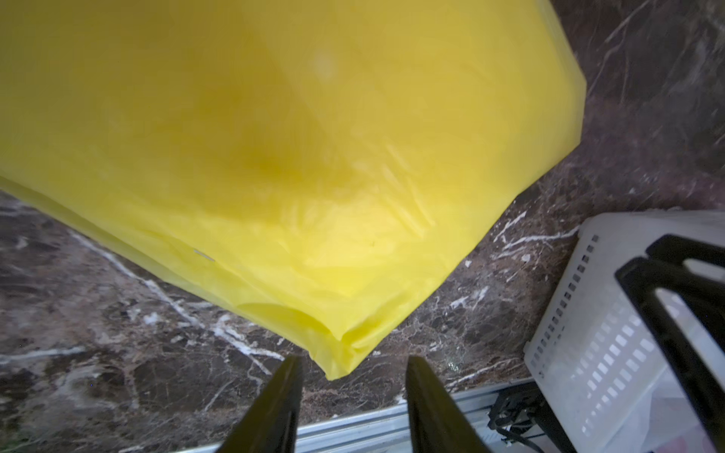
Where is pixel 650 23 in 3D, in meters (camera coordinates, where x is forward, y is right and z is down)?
(0.198, 0.231, -0.148)

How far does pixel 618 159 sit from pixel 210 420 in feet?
1.42

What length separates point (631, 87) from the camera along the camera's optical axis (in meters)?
0.22

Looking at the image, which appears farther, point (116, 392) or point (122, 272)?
point (116, 392)

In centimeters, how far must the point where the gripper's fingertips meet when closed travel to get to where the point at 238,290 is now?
10.4

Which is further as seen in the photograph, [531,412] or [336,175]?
[531,412]

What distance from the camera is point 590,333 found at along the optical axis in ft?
0.81

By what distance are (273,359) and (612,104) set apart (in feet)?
1.14

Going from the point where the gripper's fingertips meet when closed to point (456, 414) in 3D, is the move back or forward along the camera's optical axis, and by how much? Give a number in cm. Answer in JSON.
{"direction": "back", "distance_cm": 2.8}

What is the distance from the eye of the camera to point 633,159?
0.836 feet

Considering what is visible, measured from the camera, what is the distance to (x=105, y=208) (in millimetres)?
130

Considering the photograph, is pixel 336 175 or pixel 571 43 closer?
pixel 336 175

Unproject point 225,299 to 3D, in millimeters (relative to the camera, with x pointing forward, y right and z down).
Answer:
(168, -86, 46)

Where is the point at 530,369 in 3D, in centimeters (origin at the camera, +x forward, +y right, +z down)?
(31.2, 21.6, 16.6)

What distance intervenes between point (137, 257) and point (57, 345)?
0.07 meters

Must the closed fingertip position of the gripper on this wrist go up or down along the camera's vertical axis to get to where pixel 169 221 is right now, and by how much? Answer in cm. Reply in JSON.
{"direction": "up", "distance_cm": 5.3}

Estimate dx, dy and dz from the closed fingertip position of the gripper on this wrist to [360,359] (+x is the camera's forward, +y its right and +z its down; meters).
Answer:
(0.109, 0.004, 0.051)

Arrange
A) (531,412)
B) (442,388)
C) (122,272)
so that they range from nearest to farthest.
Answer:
(442,388), (122,272), (531,412)

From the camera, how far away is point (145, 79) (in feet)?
0.38

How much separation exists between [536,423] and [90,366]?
54.5cm

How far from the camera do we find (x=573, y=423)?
0.850ft

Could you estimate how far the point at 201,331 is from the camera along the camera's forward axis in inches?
6.88

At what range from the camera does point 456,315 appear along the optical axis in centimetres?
25.7

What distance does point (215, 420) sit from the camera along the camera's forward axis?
0.684ft

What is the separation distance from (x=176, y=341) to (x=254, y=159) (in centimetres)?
13.0

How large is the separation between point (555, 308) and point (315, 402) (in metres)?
0.28

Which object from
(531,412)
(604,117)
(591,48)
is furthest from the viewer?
(531,412)
